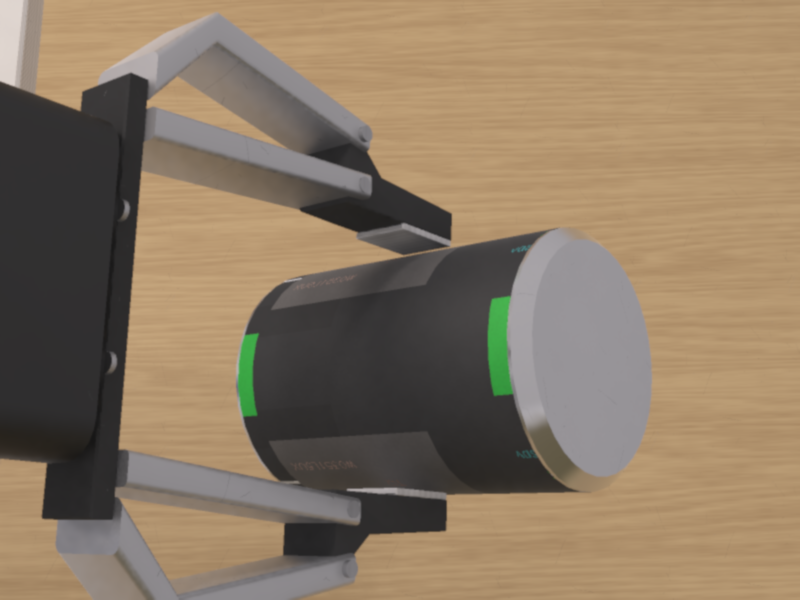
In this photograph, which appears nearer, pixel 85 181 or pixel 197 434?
pixel 85 181

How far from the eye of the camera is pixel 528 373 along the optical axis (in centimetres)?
28.9

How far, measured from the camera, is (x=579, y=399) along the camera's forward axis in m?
0.30

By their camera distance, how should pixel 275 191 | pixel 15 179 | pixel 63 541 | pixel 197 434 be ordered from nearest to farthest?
pixel 15 179 < pixel 63 541 < pixel 275 191 < pixel 197 434

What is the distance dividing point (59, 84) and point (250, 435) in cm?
131.0

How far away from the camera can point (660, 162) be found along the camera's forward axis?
4.937 ft

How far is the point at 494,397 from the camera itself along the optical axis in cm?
29.3

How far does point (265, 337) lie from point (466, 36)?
1290 mm

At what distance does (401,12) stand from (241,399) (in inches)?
51.69

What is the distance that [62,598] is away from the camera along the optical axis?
4.276 feet

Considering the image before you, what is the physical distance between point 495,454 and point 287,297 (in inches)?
3.61

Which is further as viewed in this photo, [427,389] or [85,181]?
[427,389]

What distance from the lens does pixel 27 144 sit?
0.23 metres

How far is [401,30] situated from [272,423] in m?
1.30

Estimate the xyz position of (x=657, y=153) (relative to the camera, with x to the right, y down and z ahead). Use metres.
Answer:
(0.343, -0.195, 1.510)

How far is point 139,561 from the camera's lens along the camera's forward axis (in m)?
0.24

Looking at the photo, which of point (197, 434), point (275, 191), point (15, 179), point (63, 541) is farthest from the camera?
point (197, 434)

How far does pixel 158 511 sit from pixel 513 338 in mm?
1122

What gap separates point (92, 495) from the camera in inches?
9.29

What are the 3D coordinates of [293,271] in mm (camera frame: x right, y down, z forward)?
(-136, -36, 1448)

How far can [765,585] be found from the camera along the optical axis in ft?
4.30

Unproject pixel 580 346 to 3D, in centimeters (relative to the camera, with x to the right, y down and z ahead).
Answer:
(4.9, 1.3, 30.8)
